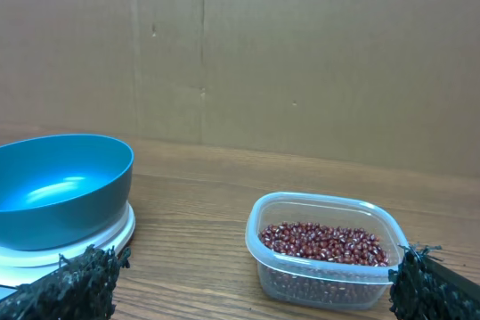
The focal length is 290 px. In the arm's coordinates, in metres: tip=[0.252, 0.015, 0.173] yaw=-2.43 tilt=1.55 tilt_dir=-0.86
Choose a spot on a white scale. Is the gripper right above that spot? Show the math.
White scale: at (10, 267)
Where the gripper would land: below the picture
Offset right in the picture ≈ -0.227 m
Offset up in the picture ≈ 0.130 m
Picture right, in the arm's axes = (cos(yaw), sin(yaw)) = (cos(-2.43), sin(-2.43)) = (-0.757, -0.653)
Picture up, in the arm's axes = (-sin(yaw), cos(yaw)) = (0.653, -0.757)
Move = offset right × picture right + offset up × picture up = -0.227 × (-0.757, -0.653) + 0.130 × (0.653, -0.757) = (0.257, 0.050) m
New position = tip + move = (0.252, 0.015) + (0.257, 0.050) = (0.509, 0.065) m
Distance to move = √(0.257² + 0.050²) = 0.262 m
Lined up (within 0.02 m)? 0.262 ≥ 0.02, so no
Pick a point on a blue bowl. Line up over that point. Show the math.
Blue bowl: at (53, 178)
Where the gripper would land: below the picture
Offset right in the picture ≈ -0.261 m
Offset up in the picture ≈ 0.254 m
Picture right, in the arm's axes = (cos(yaw), sin(yaw)) = (cos(-2.43), sin(-2.43)) = (-0.757, -0.653)
Picture up, in the arm's axes = (-sin(yaw), cos(yaw)) = (0.653, -0.757)
Move = offset right × picture right + offset up × picture up = -0.261 × (-0.757, -0.653) + 0.254 × (0.653, -0.757) = (0.363, -0.022) m
New position = tip + move = (0.252, 0.015) + (0.363, -0.022) = (0.615, -0.007) m
Distance to move = √(0.363² + (-0.022)²) = 0.364 m
Lined up before the move (within 0.02 m)? 0.364 ≥ 0.02, so no
